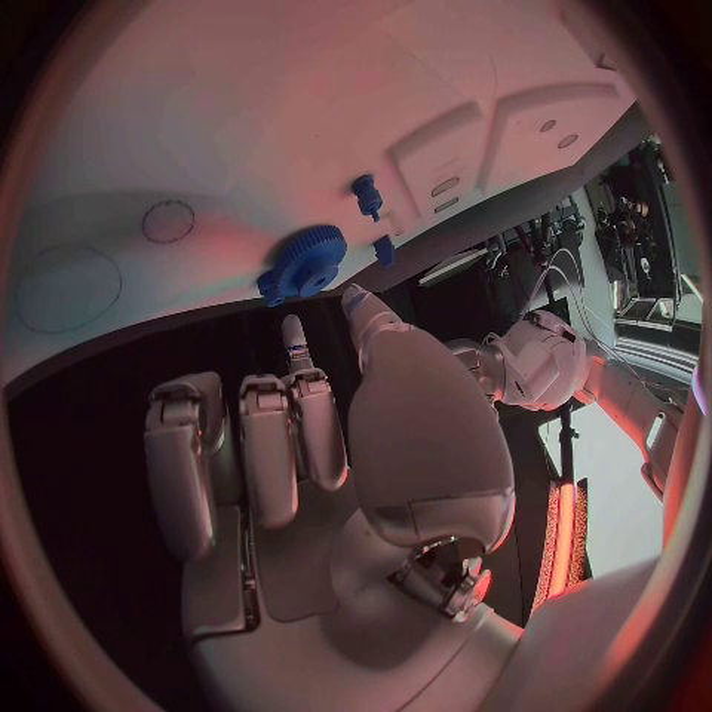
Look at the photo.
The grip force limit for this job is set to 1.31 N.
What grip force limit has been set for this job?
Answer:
1.31 N
As seen in the photo, which lies farther from the camera: the spot at column 381, row 212 or the spot at column 177, row 295? Format: JSON
Answer:
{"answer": "spot at column 381, row 212"}
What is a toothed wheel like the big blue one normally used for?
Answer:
A gear is normally used to pass turning motion from one part to another and to change its speed or force.
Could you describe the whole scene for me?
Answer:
A robot hand with pale fingers is reaching toward blue parts lying on a light surface that has circles drawn on it and recessed shapes. Another robotic arm is visible on the right, with equipment and cables behind it. The view is round with dark edges, and reddish light tints much of the scene.
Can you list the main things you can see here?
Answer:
I can see a robot hand, some blue plastic-looking parts including a toothed gear, a pale work surface, and another robotic arm in the background.
